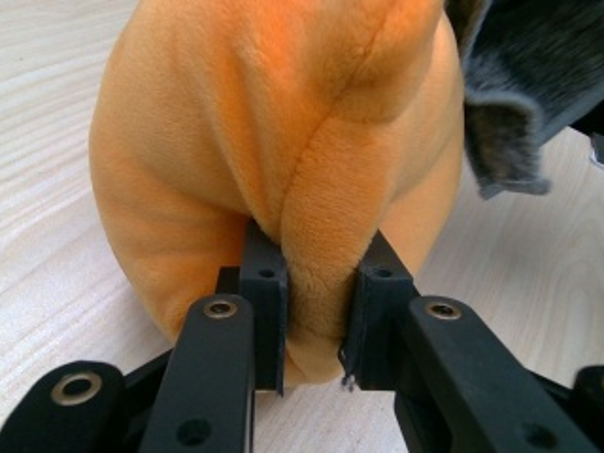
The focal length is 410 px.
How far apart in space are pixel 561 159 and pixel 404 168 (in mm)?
292

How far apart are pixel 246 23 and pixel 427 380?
2.43 inches

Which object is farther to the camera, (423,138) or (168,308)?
(168,308)

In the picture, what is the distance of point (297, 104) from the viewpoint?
2.64 inches

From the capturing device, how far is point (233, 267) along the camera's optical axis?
9.9 centimetres

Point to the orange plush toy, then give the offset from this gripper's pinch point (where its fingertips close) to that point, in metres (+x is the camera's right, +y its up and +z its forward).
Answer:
(278, 142), offset (-0.005, 0.022, -0.043)

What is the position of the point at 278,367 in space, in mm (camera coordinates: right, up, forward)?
(-5, -28, 81)

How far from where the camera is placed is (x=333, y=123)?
0.225ft

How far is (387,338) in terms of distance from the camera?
0.262 ft

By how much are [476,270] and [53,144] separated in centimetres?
21.9

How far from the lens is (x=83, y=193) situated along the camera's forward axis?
177 millimetres

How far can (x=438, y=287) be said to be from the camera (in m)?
0.199

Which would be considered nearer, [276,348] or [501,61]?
[276,348]

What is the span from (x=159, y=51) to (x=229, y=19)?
0.054ft

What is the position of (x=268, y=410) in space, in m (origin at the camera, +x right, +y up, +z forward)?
(-0.012, -0.063, 0.140)

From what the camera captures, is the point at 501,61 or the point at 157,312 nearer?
the point at 157,312

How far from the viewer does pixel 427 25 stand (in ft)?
0.203

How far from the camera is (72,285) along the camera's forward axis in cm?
14.8
